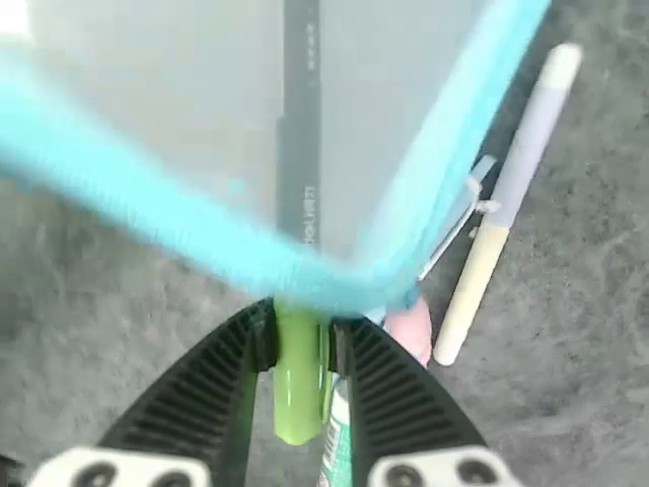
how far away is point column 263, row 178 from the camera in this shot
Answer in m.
0.190 meters.
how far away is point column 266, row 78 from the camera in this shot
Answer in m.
0.180 meters.
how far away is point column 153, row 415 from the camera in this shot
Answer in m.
0.086 meters.
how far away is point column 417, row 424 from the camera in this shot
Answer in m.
0.088 meters.
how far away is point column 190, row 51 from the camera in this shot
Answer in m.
0.177 meters.
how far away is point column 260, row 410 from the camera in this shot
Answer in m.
0.235 meters.
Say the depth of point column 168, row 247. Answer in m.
0.206 meters.
